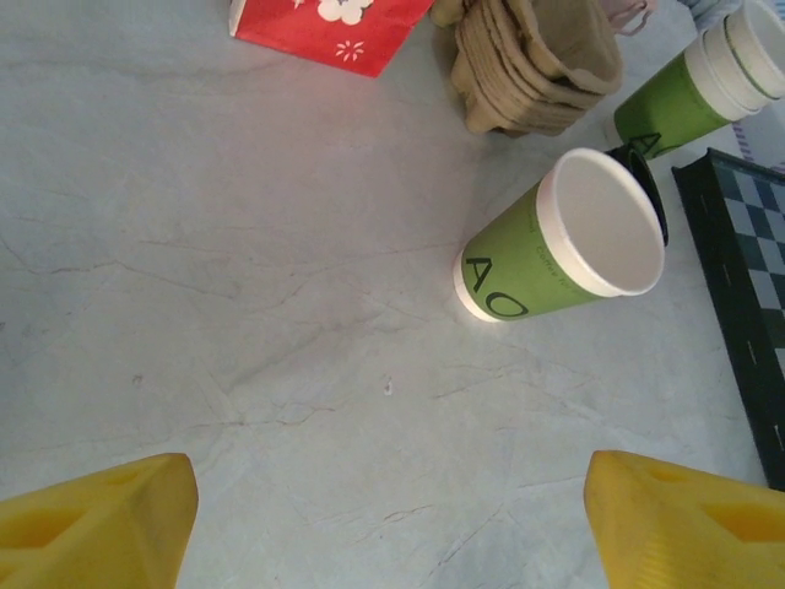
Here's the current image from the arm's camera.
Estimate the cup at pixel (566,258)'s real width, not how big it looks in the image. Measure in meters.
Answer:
0.073 m
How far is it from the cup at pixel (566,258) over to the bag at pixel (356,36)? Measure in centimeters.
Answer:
20.8 cm
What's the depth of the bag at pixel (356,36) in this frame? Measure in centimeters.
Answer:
32.5 cm
